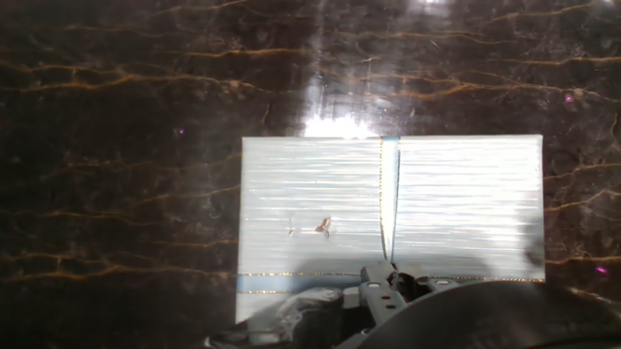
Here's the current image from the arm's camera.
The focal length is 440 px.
Find the distance between the spot at (112, 43) and the camera. I need it in inches. A rough figure will do. Number only.
14
please estimate depth for the spot at (151, 44)
I need it in inches. A rough figure will do. Number only.
14
How far do you reckon the spot at (79, 193) is from the spot at (112, 43), in inches? A rough figure will do. Number only.
5
What's the range from the camera to the spot at (554, 70), in inches? A rough figure will do. Number only.
13
Find the depth of the spot at (471, 28). I need it in inches. A rough figure will do. Number only.
13
Estimate the true distance between the spot at (215, 111) and the spot at (554, 70). I need it in inches. A rough figure will do. Number only.
10
Tell me the distance from the viewpoint to the spot at (215, 111). I need it in inches. A rough figure will do. Number only.
13
The spot at (79, 193) is how far from the camera, in inches? A rough figure will do. Number only.
13
